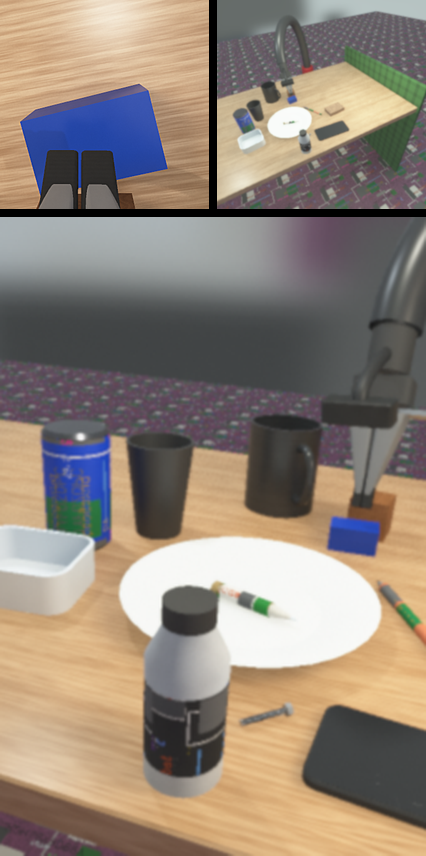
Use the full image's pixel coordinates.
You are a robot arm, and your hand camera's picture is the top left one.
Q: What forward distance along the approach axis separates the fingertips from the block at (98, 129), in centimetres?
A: 2.1 cm
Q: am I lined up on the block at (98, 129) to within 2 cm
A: Yes
